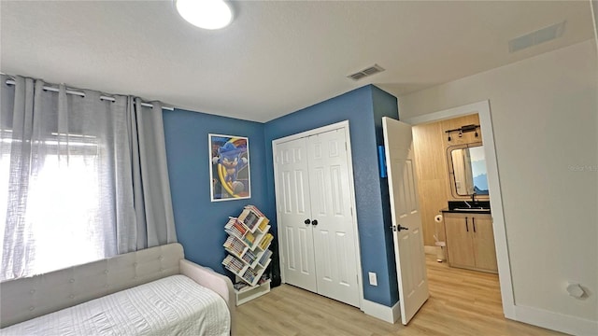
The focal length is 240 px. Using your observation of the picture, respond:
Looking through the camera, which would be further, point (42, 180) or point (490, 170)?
point (490, 170)

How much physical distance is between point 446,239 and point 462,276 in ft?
1.94

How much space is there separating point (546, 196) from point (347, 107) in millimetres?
1930

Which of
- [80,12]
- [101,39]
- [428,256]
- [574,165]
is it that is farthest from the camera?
[428,256]

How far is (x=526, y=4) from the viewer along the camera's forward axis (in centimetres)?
141

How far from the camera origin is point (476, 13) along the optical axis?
1.47 meters

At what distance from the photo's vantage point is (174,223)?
8.65ft

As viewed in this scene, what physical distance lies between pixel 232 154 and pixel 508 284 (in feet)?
10.8

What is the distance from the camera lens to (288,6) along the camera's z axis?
51.9 inches

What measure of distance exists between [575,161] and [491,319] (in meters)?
1.54

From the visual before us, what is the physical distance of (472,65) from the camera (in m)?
2.18

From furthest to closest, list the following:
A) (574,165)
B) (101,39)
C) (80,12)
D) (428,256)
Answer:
1. (428,256)
2. (574,165)
3. (101,39)
4. (80,12)

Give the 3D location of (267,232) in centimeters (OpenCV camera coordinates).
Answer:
(-44, 90, 333)

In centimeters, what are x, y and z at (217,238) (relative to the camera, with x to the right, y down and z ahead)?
(-103, 89, 303)

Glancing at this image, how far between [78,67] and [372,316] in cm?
336

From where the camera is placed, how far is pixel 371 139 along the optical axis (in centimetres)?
249

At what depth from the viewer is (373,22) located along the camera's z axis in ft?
4.92

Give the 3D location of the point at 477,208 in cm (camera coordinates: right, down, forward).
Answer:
(271, 62, 362)

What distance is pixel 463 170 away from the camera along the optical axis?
3941mm

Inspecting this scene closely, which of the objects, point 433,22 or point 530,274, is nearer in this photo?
point 433,22

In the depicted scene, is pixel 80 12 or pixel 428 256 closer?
pixel 80 12

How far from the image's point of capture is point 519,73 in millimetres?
2162

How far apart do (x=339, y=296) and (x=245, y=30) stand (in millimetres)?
2754
